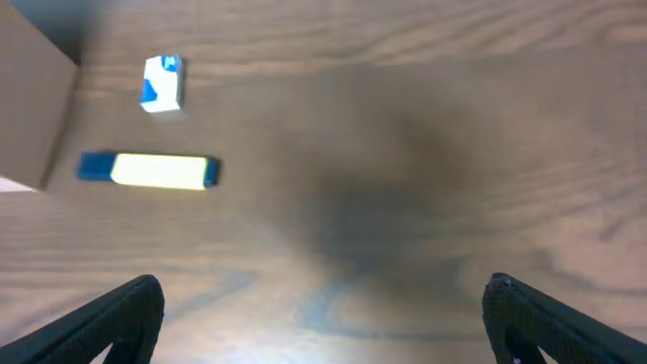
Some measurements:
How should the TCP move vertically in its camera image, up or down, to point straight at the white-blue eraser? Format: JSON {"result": "up"}
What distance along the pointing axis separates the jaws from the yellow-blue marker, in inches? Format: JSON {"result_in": 6.9}
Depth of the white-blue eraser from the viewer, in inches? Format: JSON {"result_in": 11.7}
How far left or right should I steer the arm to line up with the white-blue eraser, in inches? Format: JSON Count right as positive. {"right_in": -5.8}
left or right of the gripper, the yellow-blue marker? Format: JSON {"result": "left"}
